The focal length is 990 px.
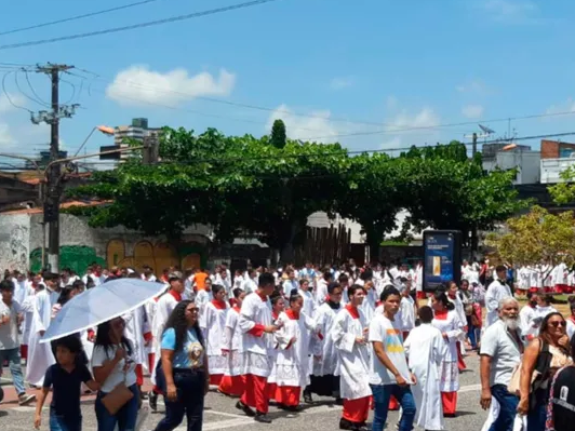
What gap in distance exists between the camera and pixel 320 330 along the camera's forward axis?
13.7 m

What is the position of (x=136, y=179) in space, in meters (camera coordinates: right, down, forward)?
(-6.02, -1.43, 39.89)

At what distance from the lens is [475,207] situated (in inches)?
1775

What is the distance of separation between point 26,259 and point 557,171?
33617 mm

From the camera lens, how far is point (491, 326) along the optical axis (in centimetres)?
894

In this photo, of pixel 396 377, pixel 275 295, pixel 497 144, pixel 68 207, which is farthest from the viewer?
pixel 497 144

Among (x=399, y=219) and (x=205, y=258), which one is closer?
(x=205, y=258)

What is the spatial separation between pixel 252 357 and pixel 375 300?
705cm

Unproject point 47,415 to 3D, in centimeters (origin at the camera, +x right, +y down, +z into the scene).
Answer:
(-292, 243, 1218)

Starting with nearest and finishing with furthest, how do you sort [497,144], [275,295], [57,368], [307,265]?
[57,368]
[275,295]
[307,265]
[497,144]

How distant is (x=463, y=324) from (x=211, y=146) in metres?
28.7

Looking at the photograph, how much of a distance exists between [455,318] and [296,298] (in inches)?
85.3

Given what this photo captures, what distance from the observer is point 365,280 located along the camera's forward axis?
63.6ft

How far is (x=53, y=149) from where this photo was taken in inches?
1317

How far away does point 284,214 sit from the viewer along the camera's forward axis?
4272cm

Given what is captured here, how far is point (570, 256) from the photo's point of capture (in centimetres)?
3404

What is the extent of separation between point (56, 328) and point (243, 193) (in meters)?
34.2

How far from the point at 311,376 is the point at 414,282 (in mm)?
20410

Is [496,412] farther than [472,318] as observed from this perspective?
No

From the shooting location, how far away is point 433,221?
46.9 metres

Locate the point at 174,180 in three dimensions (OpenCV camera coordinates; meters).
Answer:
(-4.54, -1.39, 40.07)

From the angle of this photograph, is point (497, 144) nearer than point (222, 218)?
No

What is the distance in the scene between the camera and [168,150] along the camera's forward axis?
43678mm
